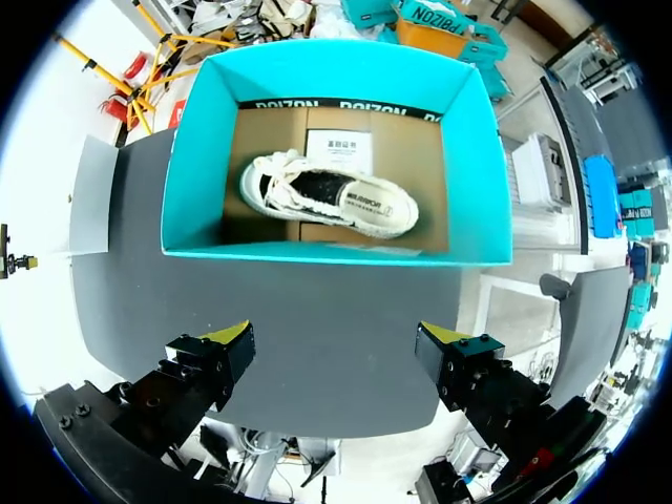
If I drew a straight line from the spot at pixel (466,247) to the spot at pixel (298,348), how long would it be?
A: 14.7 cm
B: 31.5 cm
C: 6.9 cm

B: 31.5 cm

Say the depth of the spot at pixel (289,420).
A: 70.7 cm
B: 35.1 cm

B: 35.1 cm

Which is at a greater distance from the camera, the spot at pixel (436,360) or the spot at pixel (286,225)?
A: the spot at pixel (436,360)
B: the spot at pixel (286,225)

B: the spot at pixel (286,225)

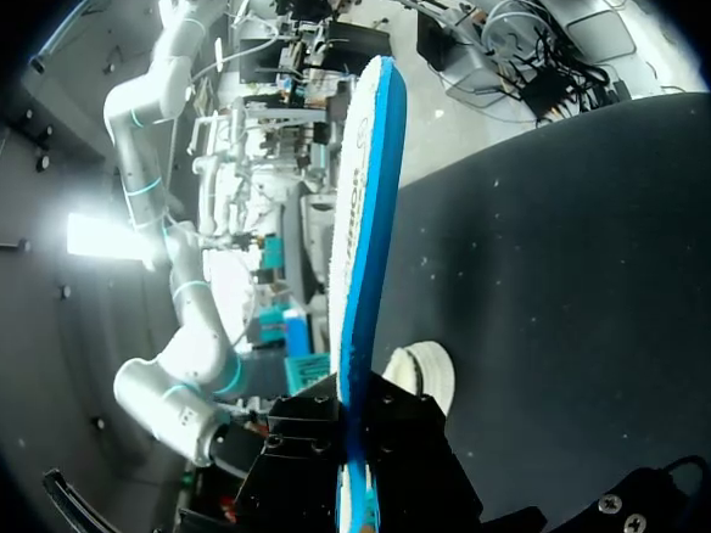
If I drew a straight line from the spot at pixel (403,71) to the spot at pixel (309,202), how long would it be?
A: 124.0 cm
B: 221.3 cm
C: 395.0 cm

A: 124.0 cm

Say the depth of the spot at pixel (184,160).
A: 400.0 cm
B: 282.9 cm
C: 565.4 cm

A: 400.0 cm

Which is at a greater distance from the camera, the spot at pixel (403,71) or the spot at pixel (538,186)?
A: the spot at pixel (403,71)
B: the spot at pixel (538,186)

A: the spot at pixel (403,71)

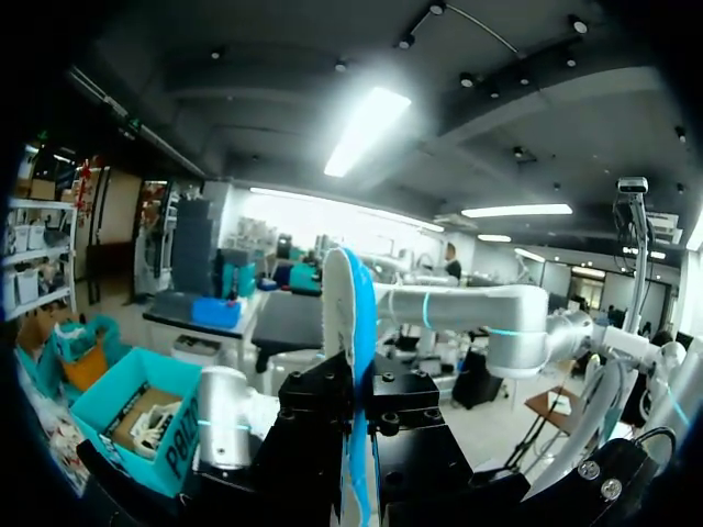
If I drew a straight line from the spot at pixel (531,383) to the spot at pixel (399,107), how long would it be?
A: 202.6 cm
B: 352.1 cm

B: 352.1 cm

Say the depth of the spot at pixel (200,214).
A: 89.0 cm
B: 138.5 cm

B: 138.5 cm

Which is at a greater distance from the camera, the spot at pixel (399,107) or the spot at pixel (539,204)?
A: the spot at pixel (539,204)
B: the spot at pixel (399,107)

A: the spot at pixel (539,204)

